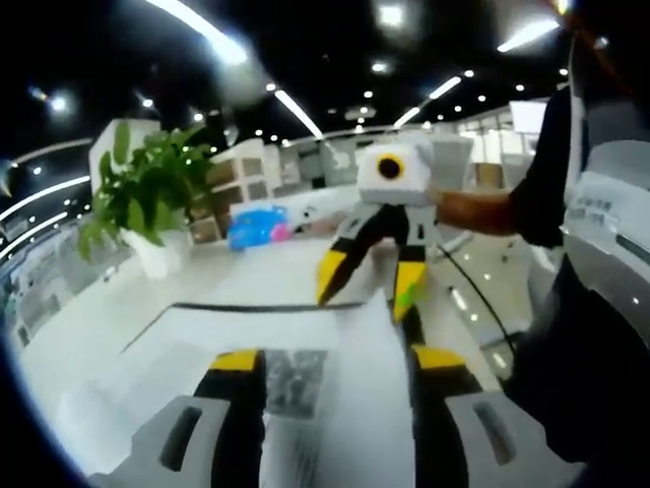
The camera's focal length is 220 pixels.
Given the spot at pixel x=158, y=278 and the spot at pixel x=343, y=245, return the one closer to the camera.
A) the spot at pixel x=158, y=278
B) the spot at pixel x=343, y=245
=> B
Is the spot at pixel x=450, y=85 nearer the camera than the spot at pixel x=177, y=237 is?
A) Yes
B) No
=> B
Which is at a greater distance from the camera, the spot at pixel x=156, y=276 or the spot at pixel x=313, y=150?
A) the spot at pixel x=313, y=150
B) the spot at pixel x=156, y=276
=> A
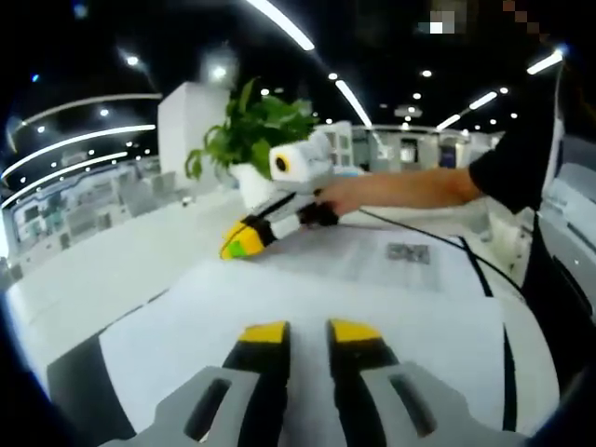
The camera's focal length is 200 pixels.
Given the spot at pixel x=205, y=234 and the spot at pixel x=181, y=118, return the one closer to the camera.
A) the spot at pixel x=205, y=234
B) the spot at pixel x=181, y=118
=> A
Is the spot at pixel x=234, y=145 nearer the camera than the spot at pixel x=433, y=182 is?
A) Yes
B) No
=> B
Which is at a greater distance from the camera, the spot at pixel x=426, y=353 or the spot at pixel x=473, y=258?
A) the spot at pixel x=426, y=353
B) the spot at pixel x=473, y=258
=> B
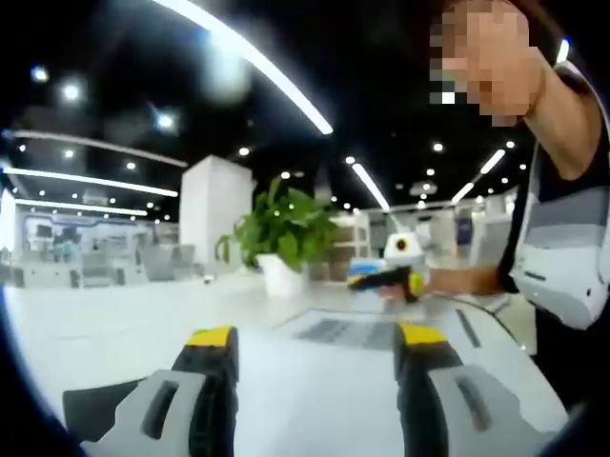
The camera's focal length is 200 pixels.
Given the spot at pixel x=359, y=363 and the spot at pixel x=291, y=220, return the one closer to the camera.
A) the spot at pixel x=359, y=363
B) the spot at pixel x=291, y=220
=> A
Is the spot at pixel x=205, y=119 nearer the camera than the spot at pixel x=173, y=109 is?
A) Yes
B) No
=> B
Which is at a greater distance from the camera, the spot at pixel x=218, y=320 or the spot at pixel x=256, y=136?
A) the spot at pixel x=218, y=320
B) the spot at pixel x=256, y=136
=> B
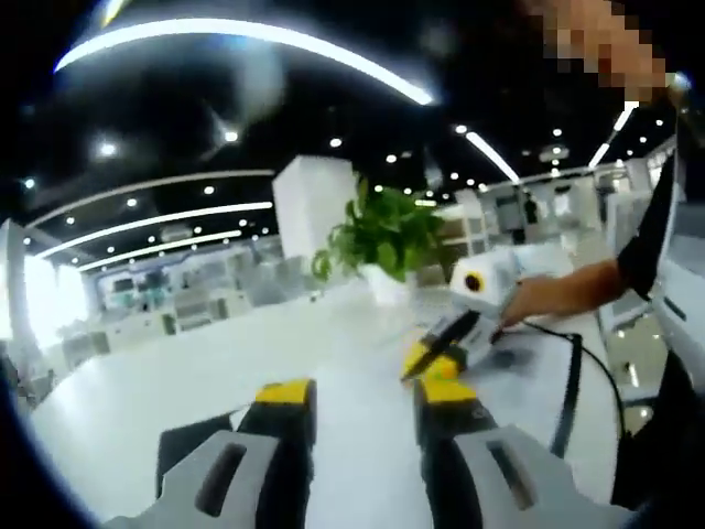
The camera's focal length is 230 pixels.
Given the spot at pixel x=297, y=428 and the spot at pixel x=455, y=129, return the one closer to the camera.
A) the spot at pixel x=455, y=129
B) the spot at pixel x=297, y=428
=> B
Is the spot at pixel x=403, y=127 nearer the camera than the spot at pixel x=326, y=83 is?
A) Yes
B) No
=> B
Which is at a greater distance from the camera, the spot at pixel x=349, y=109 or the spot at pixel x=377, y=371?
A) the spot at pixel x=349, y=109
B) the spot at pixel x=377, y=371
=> A
